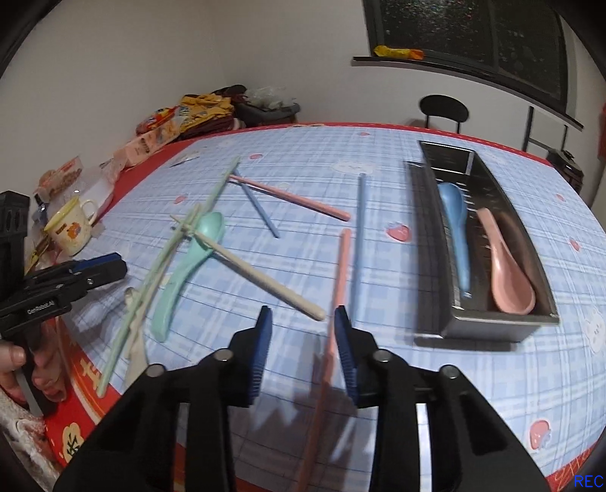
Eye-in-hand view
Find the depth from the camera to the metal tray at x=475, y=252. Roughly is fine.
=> 7 inches
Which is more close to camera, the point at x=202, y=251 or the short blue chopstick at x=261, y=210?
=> The point at x=202, y=251
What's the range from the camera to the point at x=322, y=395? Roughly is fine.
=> 5 inches
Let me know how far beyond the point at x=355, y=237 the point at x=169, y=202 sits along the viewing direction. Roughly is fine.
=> 5 inches
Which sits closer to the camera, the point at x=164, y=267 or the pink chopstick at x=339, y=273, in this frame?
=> The pink chopstick at x=339, y=273
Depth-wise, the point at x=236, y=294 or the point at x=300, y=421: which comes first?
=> The point at x=300, y=421
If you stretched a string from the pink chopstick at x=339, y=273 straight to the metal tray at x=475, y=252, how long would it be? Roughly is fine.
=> 5 inches
